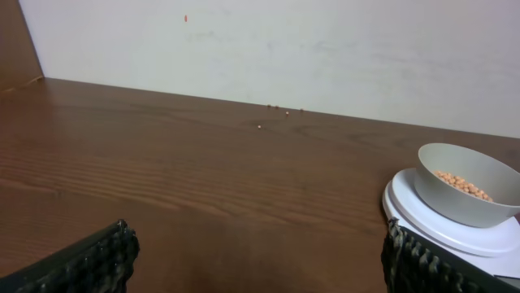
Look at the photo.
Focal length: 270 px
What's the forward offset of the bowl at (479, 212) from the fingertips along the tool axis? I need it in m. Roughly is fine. About 0.14 m
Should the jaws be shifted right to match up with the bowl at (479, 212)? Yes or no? Yes
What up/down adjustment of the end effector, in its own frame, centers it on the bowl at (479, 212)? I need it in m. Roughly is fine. Down by 0.11 m
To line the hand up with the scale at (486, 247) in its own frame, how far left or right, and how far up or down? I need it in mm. Right by 238 mm, then down by 144 mm
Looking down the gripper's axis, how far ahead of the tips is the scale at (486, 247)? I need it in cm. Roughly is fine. About 13 cm
